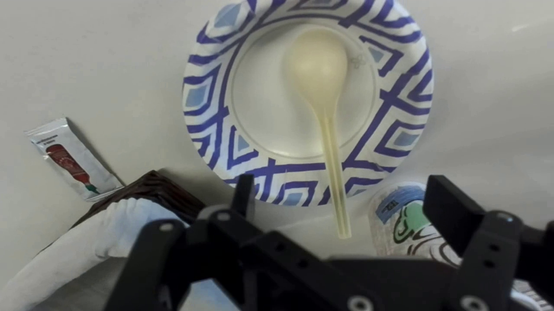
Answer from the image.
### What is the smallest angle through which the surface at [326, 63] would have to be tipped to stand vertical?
Approximately 75 degrees

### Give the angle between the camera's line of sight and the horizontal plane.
Approximately 56 degrees

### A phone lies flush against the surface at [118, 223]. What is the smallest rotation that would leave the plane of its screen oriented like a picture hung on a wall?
Approximately 3 degrees

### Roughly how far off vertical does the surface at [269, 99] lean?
Approximately 88 degrees

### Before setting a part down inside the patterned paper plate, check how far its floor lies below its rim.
Approximately 3 cm

